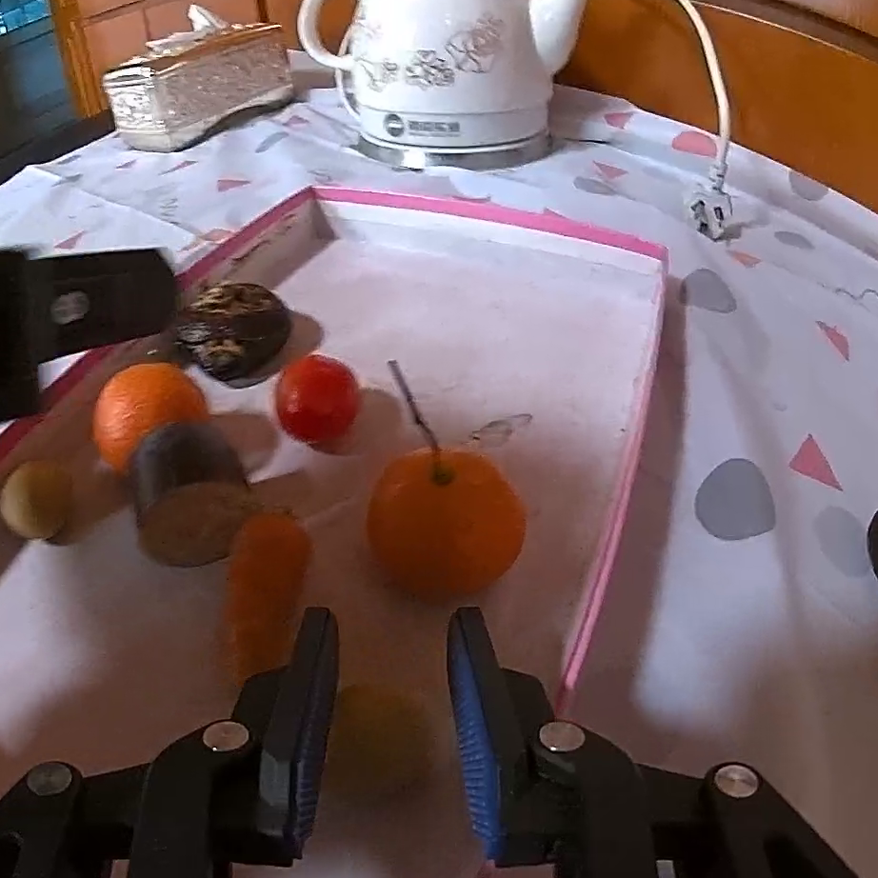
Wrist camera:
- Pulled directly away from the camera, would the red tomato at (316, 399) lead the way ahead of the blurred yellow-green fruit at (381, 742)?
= yes
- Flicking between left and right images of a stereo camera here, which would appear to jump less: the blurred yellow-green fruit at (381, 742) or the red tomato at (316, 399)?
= the red tomato
